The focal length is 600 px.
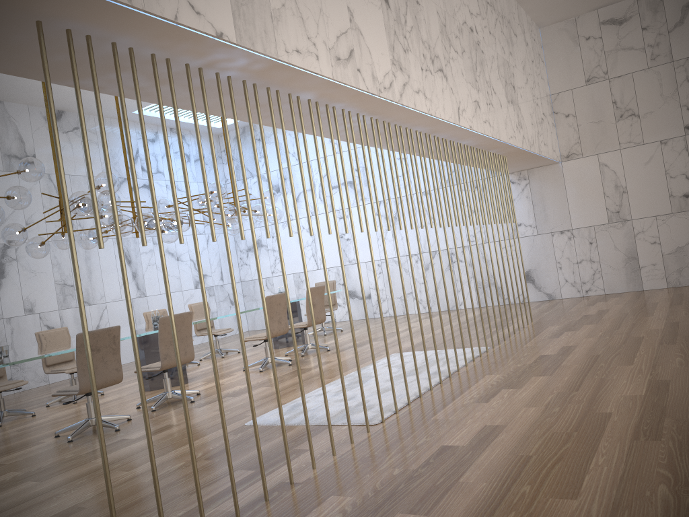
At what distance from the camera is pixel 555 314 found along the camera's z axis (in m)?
9.10

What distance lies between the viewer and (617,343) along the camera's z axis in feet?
20.2

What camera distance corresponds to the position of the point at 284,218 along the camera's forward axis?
14210mm

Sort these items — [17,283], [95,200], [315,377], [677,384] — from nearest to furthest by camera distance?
1. [95,200]
2. [677,384]
3. [315,377]
4. [17,283]

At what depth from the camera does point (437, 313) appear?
39.6 feet

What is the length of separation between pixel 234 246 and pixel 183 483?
11.4 metres

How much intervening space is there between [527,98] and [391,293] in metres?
5.64

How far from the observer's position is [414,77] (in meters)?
5.37

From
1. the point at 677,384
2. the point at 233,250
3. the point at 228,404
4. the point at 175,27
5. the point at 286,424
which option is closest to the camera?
the point at 175,27

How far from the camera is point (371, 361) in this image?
7.44 metres

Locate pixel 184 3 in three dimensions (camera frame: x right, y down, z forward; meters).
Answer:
(-0.78, -1.24, 2.91)

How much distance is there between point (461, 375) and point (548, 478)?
277cm

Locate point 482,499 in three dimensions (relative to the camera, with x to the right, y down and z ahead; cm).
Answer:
(67, 117, 289)

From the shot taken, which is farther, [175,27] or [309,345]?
[309,345]

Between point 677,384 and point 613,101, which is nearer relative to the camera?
point 677,384

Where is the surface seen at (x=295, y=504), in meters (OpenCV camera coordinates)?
(-0.27, 1.32, 3.21)

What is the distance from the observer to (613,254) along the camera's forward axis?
34.8ft

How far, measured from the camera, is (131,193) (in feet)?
26.5

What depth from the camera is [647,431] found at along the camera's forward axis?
3.48 m

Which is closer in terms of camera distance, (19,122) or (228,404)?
(228,404)

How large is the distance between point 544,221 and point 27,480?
30.7ft

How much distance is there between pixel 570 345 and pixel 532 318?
2716mm

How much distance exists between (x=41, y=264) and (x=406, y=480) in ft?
30.6
